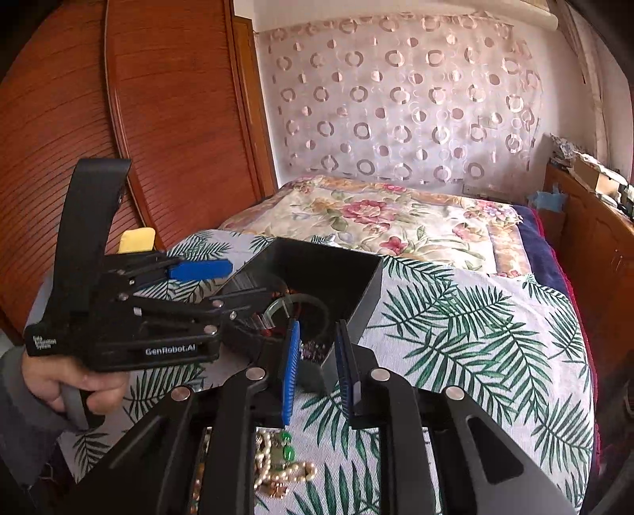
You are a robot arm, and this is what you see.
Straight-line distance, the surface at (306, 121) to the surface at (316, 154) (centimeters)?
32.7 cm
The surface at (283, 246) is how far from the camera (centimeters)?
27.8 cm
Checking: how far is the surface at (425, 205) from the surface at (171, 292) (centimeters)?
114.0 cm
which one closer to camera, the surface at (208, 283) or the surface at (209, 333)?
The surface at (209, 333)
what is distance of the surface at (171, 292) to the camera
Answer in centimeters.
31.9 cm
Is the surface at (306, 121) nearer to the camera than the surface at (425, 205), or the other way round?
The surface at (425, 205)
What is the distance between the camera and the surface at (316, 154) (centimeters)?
204.9 cm
